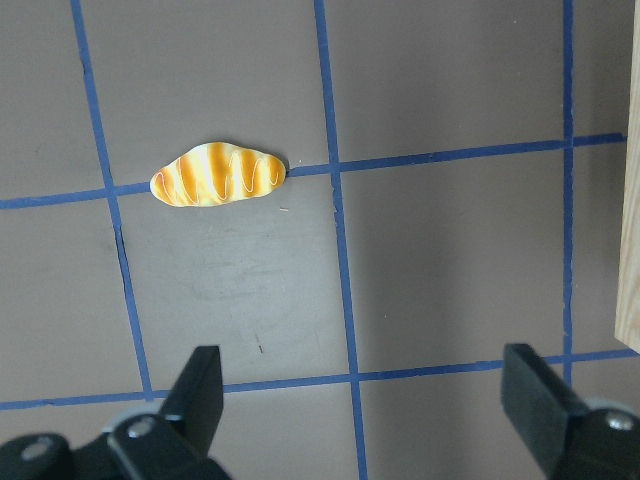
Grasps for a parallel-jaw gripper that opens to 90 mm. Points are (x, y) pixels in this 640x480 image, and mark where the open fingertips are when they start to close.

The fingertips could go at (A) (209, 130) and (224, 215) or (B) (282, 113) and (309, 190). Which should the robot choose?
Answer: A

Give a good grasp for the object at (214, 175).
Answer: [[210, 132], [228, 211]]

